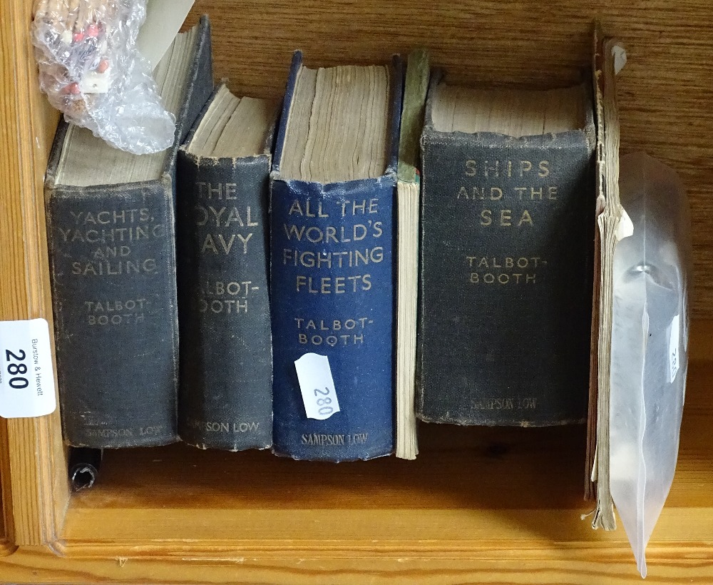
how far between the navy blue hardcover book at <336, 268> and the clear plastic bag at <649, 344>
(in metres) 0.166 metres
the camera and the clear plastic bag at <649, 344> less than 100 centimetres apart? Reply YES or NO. YES
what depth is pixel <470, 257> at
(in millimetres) 704 millimetres
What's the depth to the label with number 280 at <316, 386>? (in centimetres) 71.1 centimetres
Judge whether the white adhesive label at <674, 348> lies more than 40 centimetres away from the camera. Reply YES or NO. YES
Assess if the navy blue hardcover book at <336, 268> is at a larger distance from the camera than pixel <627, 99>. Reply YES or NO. NO
